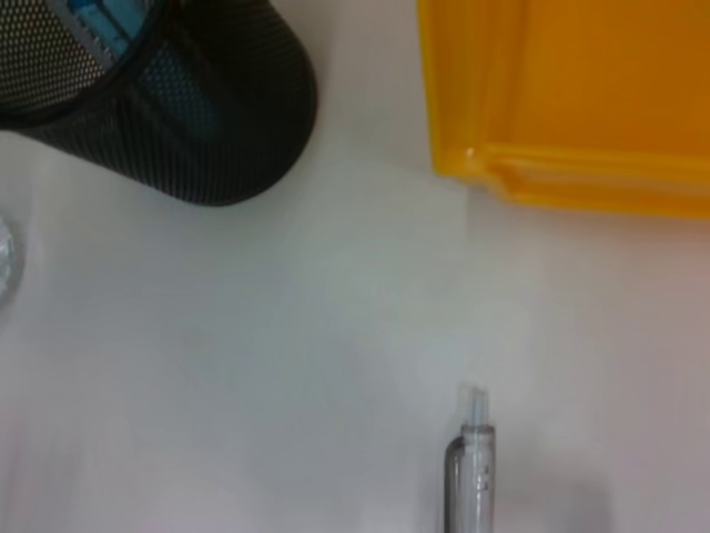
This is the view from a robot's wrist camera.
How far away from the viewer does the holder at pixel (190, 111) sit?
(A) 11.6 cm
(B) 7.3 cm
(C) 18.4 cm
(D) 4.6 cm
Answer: C
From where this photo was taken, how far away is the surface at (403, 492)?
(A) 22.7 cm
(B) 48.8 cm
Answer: A
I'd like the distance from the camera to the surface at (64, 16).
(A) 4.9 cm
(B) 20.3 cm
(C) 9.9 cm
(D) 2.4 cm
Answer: B
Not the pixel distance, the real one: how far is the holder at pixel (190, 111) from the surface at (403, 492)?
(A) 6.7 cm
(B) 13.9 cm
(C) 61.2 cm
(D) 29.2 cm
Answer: B
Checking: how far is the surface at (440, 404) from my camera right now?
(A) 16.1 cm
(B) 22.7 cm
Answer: B
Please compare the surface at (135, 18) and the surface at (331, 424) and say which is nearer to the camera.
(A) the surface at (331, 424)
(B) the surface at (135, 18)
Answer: B
